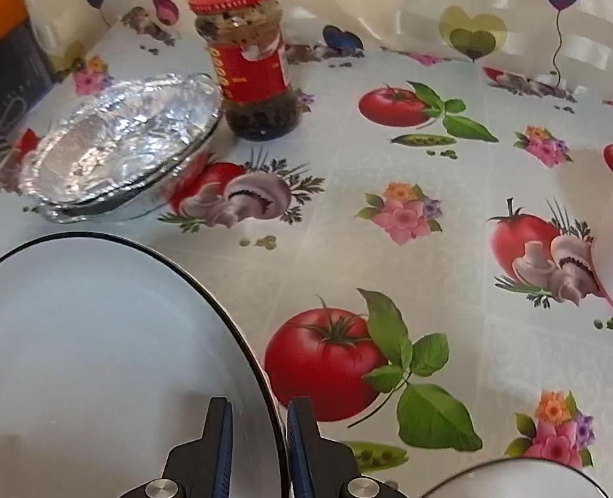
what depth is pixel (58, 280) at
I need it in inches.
5.7 inches.

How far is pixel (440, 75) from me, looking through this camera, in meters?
0.393 meters.

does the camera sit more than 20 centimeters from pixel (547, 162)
Yes.

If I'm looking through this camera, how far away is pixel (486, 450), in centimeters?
18.2 centimeters.

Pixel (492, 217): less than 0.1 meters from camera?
No.

